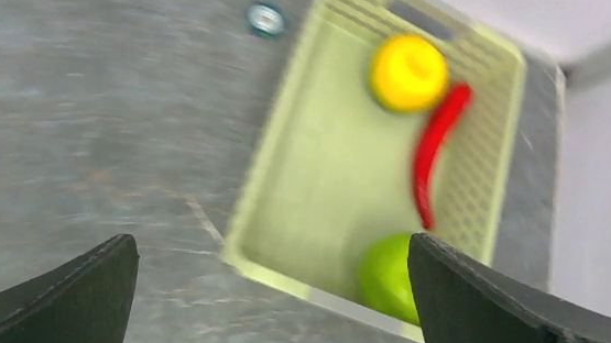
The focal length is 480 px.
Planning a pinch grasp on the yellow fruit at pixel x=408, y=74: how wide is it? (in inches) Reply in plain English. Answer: The yellow fruit at pixel x=408, y=74 measures 2.9 inches across.
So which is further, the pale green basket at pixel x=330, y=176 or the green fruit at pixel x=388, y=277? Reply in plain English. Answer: As for the pale green basket at pixel x=330, y=176 and the green fruit at pixel x=388, y=277, the farther away is the pale green basket.
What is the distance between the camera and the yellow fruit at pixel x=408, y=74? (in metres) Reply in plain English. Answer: Measured from the camera, the yellow fruit at pixel x=408, y=74 is 0.442 metres away.
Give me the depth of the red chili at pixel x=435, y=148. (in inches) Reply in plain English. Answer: The red chili at pixel x=435, y=148 sits 18.5 inches from the camera.
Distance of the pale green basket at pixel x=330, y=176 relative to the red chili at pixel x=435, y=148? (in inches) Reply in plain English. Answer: Measured in 3D, the distance from the red chili at pixel x=435, y=148 to the pale green basket at pixel x=330, y=176 is 4.4 inches.
